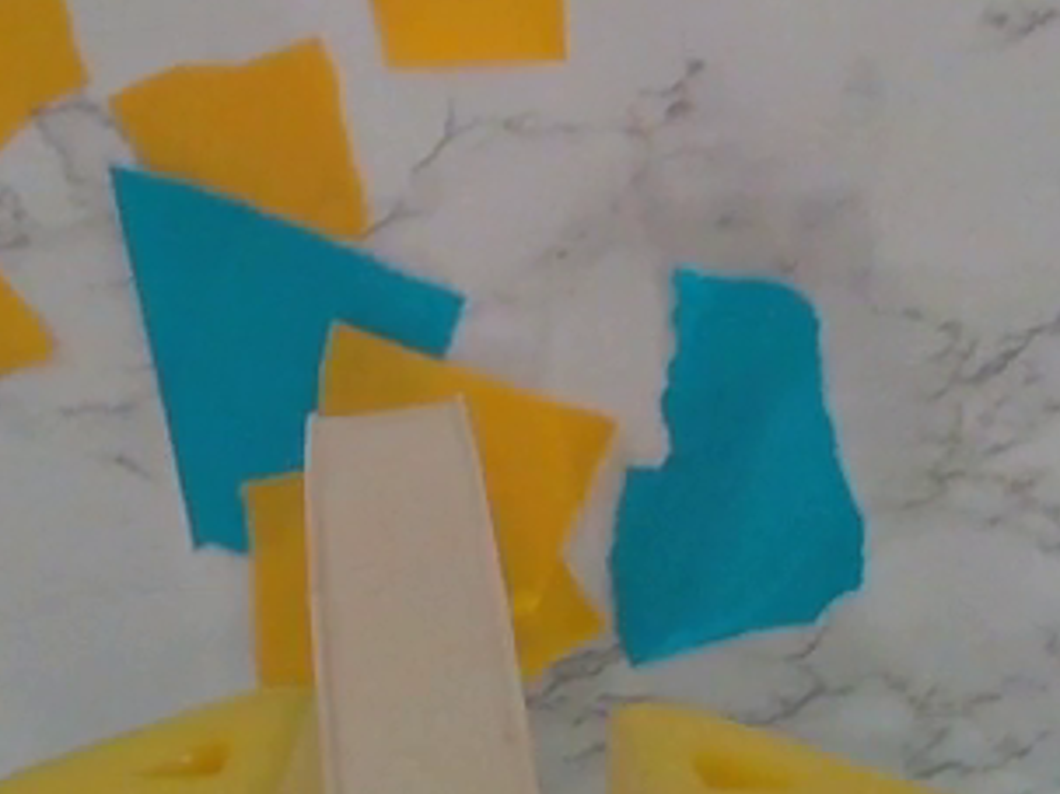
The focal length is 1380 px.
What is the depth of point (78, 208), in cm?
29.6
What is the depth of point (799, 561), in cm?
26.4
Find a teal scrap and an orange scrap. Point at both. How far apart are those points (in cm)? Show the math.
Teal scrap: pixel (232, 309), depth ≈ 28.6 cm
Orange scrap: pixel (530, 452), depth ≈ 27.3 cm
Offset in the image plane ≈ 6.7 cm
Depth offset = 28.6 − 27.3 = 1.3 cm
Total distance = √(offset in the image plane² + depth offset²) = √(6.7² + 1.3²) = 6.8 cm
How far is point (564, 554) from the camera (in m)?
0.27
